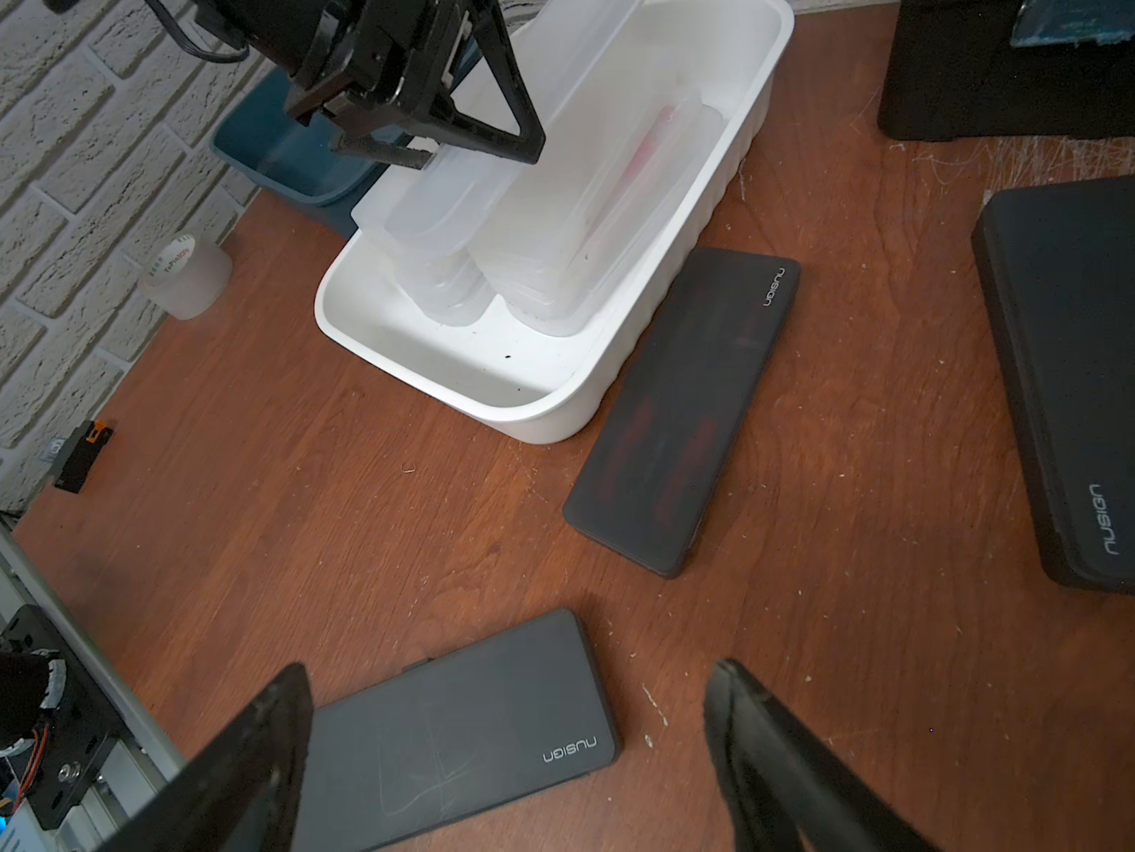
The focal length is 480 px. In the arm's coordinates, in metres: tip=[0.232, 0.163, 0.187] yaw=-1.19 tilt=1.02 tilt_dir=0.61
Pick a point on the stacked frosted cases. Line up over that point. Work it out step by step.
Stacked frosted cases: pixel (549, 243)
Where the gripper would land: (632, 702)
Offset right in the image ≈ -0.015 m
Offset up in the image ≈ 0.233 m
Image right, in the arm's axes = (cos(yaw), sin(yaw)) = (cos(-1.19), sin(-1.19)) = (0.372, -0.928)
Image up, in the arm's axes = (-sin(yaw), cos(yaw)) = (0.928, 0.372)
Move = offset right × image right + offset up × image up = -0.015 × (0.372, -0.928) + 0.233 × (0.928, 0.372) = (0.211, 0.101) m
Goal = tip + move = (0.232, 0.163) + (0.211, 0.101) = (0.443, 0.264) m
Distance to move = √(0.211² + 0.101²) = 0.234 m
Lined up to begin with (within 0.02 m)? 0.234 ≥ 0.02, so no
